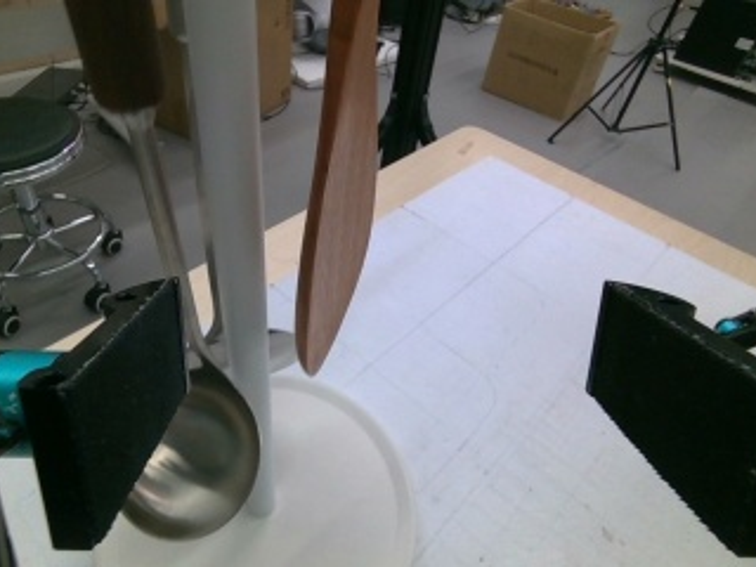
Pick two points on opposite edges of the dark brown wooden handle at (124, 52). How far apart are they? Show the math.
Real span: about 1.6 cm
Edge pixels: (82, 58), (157, 48)
Span in pixels = sqrt((157 - 82)^2 + (58 - 48)^2) = 76 px
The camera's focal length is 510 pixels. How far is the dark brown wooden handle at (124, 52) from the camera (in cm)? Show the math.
Depth = focal length * real span / span in pixels = 510 * 1.6 / 76 = 10.7 cm
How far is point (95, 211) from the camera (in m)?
1.365
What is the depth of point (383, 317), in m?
0.484
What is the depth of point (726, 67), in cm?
253.7
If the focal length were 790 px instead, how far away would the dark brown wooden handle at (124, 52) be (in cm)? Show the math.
Depth = focal length * real span / span in pixels = 790 * 1.6 / 76 = 16.6 cm
